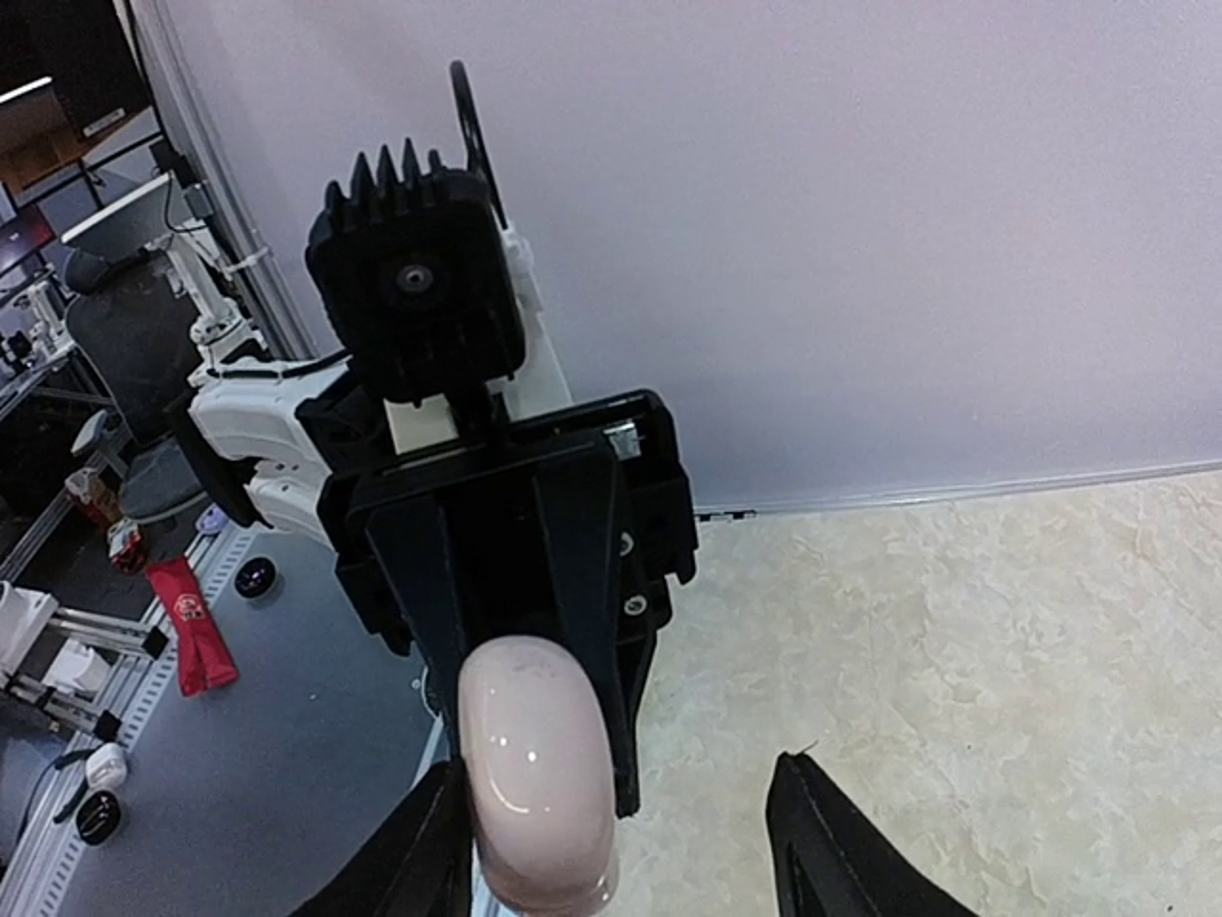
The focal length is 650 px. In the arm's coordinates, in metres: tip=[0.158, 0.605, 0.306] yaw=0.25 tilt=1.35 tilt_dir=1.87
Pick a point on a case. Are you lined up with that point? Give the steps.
Case: pixel (541, 765)
Going straight down, the gripper lands at: (622, 791)
Offset right in the image ≈ -0.008 m
Offset up in the image ≈ -0.002 m
Image right, in the arm's axes = (cos(yaw), sin(yaw)) = (cos(0.25), sin(0.25)) = (0.969, 0.247)
Image up, in the arm's axes = (-sin(yaw), cos(yaw)) = (-0.247, 0.969)
Move = offset right × image right + offset up × image up = -0.008 × (0.969, 0.247) + (-0.002) × (-0.247, 0.969) = (-0.007, -0.004) m
New position = tip + move = (0.158, 0.605) + (-0.007, -0.004) = (0.151, 0.601) m
Length of the move = √((-0.007)² + (-0.004)²) = 0.008 m
Lined up (within 0.02 m)? 0.008 < 0.02, so yes
